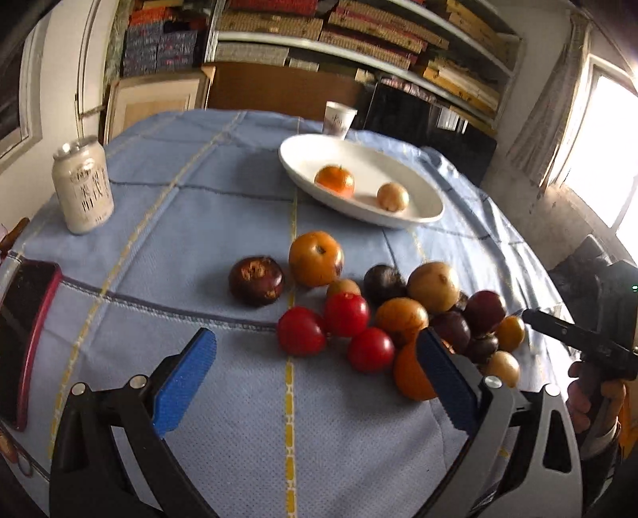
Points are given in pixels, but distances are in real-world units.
I'm wondering how far the point at (228, 106) is from the point at (488, 120).
171 centimetres
For this image, determine the depth of the point at (121, 292).
15 centimetres
In this picture, how far from the camera is the point at (115, 242)?
18 centimetres
Which one is closer up, the point at (335, 63) or the point at (374, 308)?
the point at (374, 308)
